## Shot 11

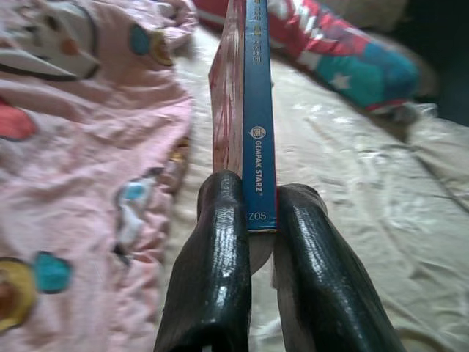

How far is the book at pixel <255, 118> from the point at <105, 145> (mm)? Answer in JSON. {"estimate_mm": 357}
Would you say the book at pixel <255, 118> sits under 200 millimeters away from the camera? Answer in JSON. {"estimate": true}
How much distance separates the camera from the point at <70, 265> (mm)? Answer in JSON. {"estimate_mm": 281}
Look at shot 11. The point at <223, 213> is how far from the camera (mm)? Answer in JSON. {"estimate_mm": 73}
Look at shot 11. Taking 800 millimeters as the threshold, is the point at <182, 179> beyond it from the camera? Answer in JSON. {"estimate": false}
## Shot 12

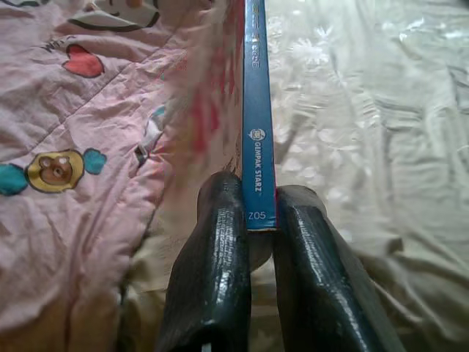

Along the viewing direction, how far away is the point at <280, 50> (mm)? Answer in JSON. {"estimate_mm": 617}
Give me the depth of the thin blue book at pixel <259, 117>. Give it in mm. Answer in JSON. {"estimate_mm": 99}
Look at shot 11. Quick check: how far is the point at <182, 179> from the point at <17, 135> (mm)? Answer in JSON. {"estimate_mm": 209}
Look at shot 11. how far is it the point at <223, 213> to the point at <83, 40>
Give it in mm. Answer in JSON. {"estimate_mm": 508}
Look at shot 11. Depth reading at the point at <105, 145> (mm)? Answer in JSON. {"estimate_mm": 405}
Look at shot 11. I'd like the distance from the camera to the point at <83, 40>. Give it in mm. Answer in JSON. {"estimate_mm": 463}
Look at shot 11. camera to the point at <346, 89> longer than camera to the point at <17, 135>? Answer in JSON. {"estimate": true}
